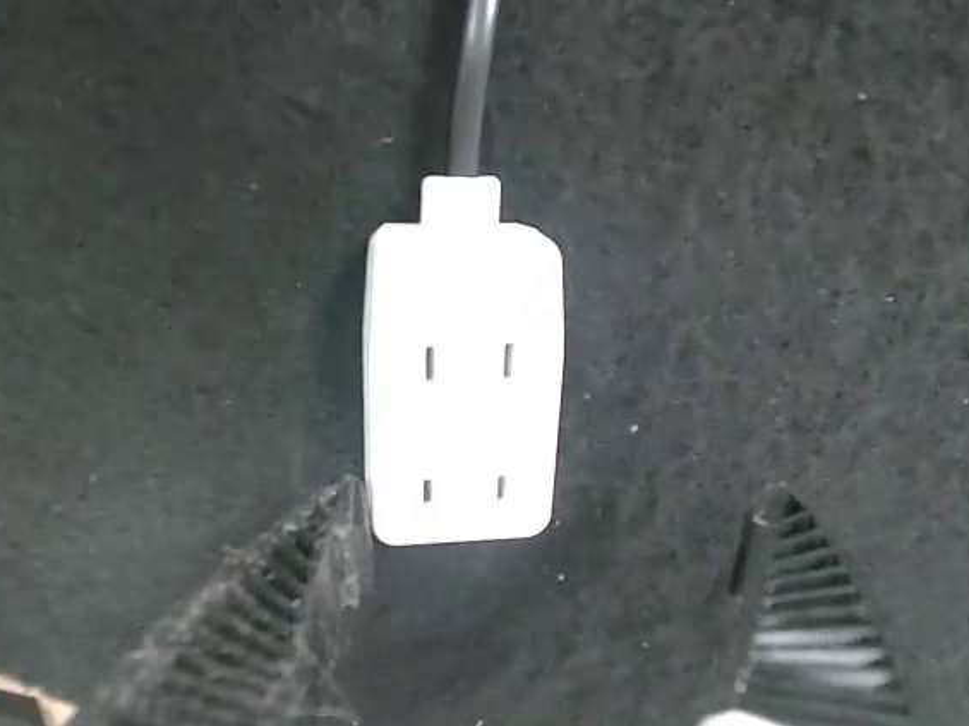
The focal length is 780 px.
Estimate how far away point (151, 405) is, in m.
0.13
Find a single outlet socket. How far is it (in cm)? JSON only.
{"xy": [463, 387], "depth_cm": 12.2}
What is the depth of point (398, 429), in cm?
12.3
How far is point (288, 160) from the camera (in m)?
0.12
